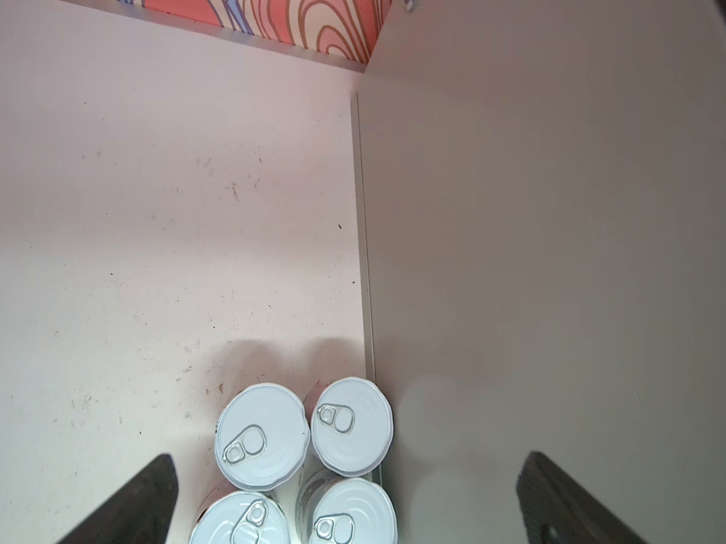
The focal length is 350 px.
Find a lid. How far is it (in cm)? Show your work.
Location: (262, 429)
Endpoints: (216, 430), (307, 444)
Span in the image = √((307 − 216)² + (444 − 430)²) = 92 px
Physical span ≈ 7.3 cm
Depth = focal length × physical span / span in the image = 350 × 7.3 / 92 = 27.8 cm
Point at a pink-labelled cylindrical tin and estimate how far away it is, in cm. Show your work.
Location: (348, 410)
Endpoints: (310, 435), (392, 419)
Span in the image = √((392 − 310)² + (435 − 419)²) = 84 px
Physical span ≈ 7.4 cm
Depth = focal length × physical span / span in the image = 350 × 7.4 / 84 = 30.8 cm
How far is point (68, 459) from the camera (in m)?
0.285
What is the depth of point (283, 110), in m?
0.448
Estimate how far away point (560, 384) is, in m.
0.160
